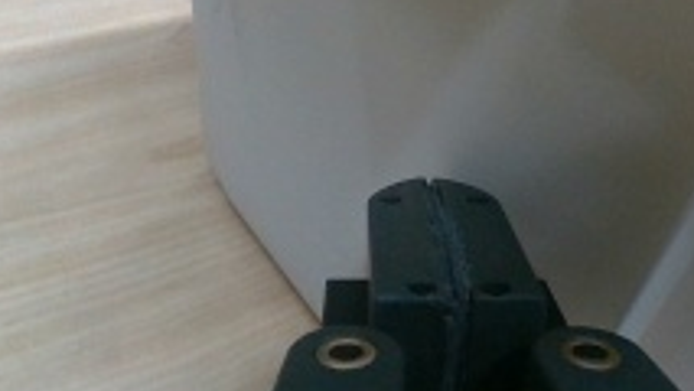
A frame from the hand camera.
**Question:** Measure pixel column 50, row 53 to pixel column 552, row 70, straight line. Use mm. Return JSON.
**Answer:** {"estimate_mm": 202}

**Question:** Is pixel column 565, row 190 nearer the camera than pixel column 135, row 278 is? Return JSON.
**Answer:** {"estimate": true}

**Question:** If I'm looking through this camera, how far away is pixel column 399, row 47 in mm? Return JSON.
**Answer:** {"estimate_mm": 101}

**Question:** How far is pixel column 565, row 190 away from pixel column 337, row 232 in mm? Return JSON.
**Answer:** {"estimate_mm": 69}

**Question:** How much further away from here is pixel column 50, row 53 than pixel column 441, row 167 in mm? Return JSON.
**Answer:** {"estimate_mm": 135}

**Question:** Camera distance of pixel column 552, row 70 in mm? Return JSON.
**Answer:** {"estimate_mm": 82}

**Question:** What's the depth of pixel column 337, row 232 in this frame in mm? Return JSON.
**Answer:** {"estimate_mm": 149}

